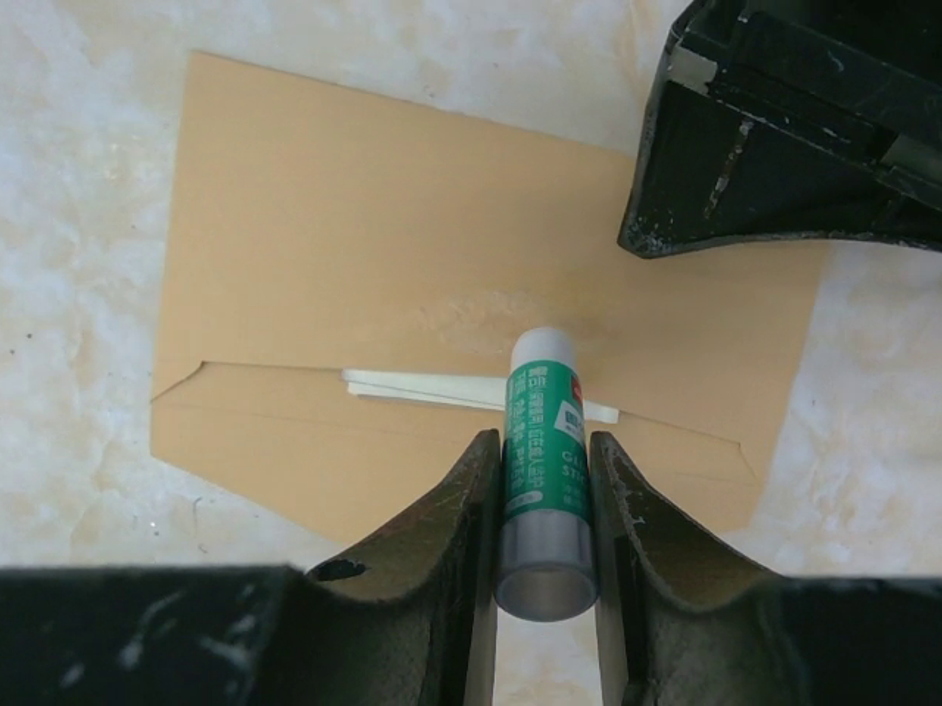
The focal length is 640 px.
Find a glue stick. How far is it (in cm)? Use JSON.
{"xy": [546, 572], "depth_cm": 8.4}
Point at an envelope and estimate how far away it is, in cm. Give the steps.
Location: (395, 228)
Opposite edges: (164, 272), (782, 418)
Size in the image = sqrt((782 - 164)^2 + (418 - 272)^2) = 635 px
True size: about 22.2 cm
Distance = focal length * true size / size in the image = 640 * 22.2 / 635 = 22.4 cm
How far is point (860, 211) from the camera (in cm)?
15.5
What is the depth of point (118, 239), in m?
0.197
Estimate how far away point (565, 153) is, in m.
0.211
